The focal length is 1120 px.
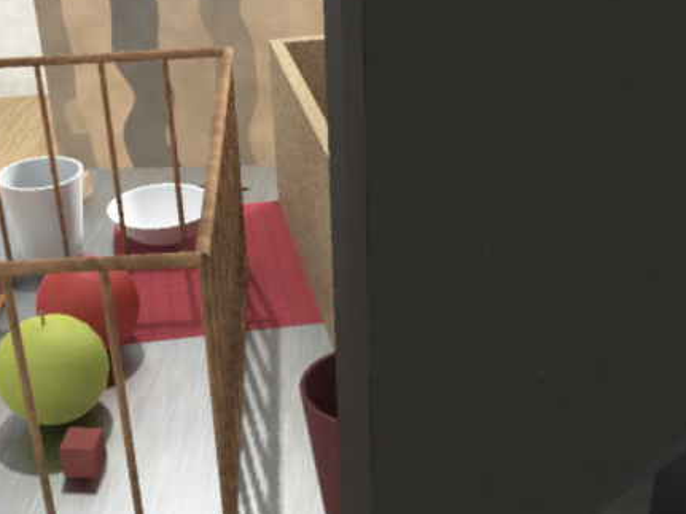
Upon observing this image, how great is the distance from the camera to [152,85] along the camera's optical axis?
144.6 cm

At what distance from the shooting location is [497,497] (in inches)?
19.32

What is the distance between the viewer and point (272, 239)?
108.7 centimetres

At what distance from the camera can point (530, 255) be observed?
446 millimetres

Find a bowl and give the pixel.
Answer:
(158, 212)

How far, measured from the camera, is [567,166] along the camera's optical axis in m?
0.44

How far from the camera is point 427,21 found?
1.190ft

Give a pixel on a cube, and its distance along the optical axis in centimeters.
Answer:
(83, 452), 75.3 centimeters

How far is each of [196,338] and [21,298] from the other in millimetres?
184

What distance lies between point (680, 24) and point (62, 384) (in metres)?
0.50

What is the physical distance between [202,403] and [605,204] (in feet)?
1.47

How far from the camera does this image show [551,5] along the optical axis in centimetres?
40.3

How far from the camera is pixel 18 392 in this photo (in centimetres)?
77.9

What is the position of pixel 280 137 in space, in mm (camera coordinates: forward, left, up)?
(1086, 60, 116)

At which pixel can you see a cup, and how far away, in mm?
(42, 206), 1012 mm

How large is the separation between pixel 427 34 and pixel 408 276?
0.281 feet

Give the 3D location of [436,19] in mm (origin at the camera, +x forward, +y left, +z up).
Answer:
(365, -30, 76)
